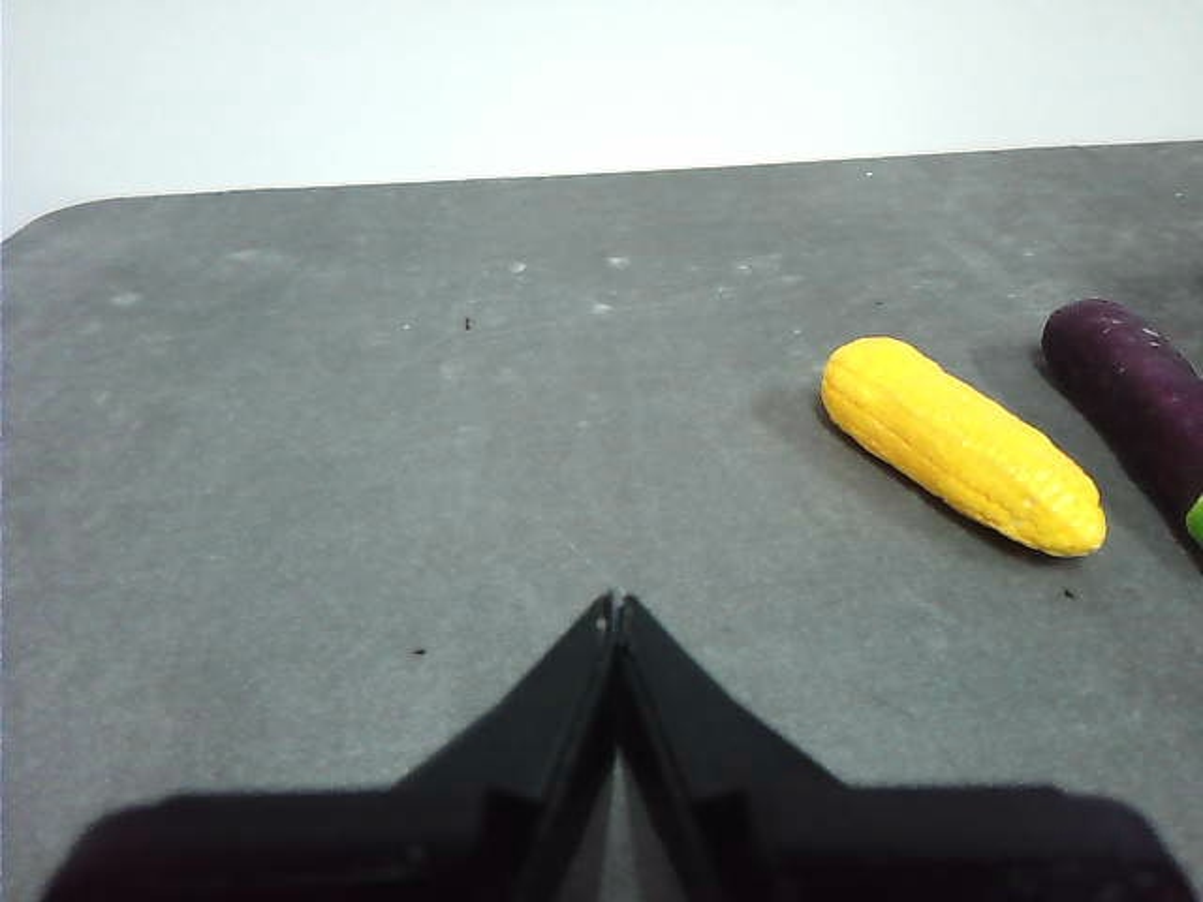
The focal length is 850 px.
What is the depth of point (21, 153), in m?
0.653
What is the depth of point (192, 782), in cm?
23.7
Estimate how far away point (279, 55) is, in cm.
63.2
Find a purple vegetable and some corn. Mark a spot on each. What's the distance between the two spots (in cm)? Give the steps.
Purple vegetable: pixel (1134, 384), depth ≈ 35.1 cm
Corn: pixel (961, 446), depth ≈ 31.4 cm
Offset in the image plane ≈ 8.9 cm
Depth offset = 35.1 - 31.4 = 3.7 cm
Total distance = √(offset in the image plane² + depth offset²) = √(8.9² + 3.7²) = 9.6 cm
